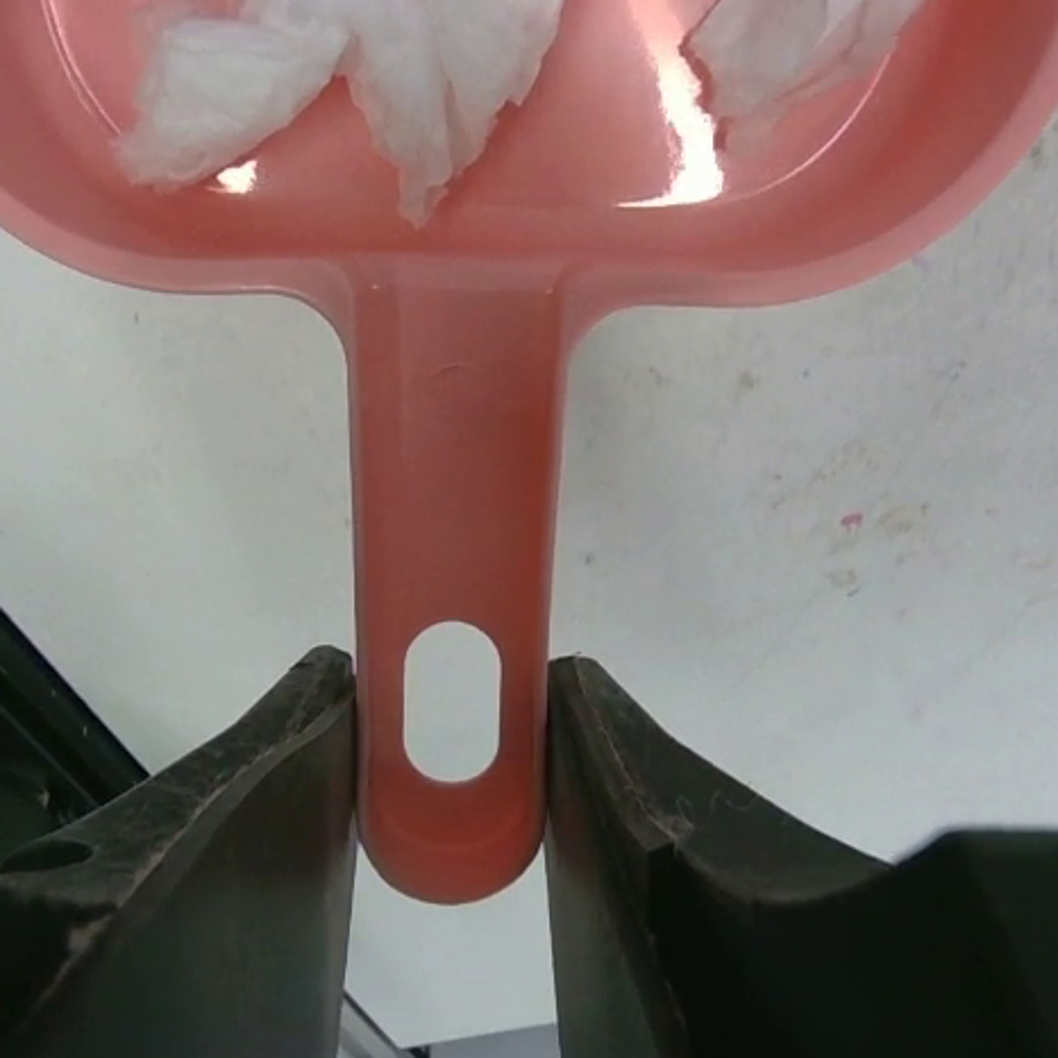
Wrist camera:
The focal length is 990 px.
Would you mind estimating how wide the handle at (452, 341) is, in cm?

Edge to edge, the handle at (452, 341) spans 2.4 cm.

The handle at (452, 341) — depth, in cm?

The range from the camera to the handle at (452, 341) is 11.8 cm.

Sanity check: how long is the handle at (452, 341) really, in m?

Measured along its longest side, the handle at (452, 341) is about 0.083 m.

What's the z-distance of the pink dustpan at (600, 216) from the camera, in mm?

The distance from the camera to the pink dustpan at (600, 216) is 138 mm.

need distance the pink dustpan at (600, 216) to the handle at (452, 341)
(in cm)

From the pink dustpan at (600, 216) to the handle at (452, 341) it is 3.6 cm.

